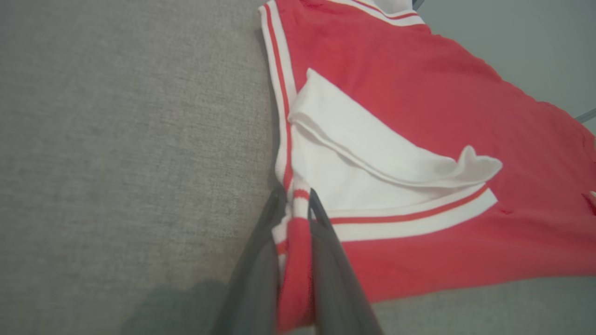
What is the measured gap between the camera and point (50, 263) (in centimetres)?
7.1

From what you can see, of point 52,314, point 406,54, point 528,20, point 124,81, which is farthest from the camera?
point 528,20

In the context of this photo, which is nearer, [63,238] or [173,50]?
[63,238]

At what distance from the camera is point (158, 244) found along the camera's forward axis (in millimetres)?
86

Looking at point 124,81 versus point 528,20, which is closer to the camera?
point 124,81

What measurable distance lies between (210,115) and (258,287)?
87 mm

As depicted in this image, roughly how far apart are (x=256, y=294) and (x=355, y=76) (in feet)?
0.515

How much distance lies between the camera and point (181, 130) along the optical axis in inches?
4.13

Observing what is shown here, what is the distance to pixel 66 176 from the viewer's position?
3.23 inches

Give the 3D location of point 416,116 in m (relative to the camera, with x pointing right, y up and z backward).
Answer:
(0.091, 0.048, -0.174)

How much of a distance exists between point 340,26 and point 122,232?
19.9 cm

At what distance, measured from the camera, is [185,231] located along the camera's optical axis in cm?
9.1

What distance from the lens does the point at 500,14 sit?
56.6 centimetres

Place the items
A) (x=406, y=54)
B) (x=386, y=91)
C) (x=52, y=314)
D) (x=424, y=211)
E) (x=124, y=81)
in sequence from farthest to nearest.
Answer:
(x=406, y=54)
(x=386, y=91)
(x=424, y=211)
(x=124, y=81)
(x=52, y=314)

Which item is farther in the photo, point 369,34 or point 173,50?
point 369,34

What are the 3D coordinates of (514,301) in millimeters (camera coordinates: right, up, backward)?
(147, -84, -147)

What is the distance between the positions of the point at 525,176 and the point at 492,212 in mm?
74

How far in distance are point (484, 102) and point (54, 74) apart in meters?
0.322

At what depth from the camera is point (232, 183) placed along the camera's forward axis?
105 mm

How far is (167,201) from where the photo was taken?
9.2cm

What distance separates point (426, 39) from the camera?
8.93 inches

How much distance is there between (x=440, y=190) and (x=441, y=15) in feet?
2.241

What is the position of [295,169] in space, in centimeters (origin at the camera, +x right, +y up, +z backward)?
(-0.1, 0.4, -10.6)
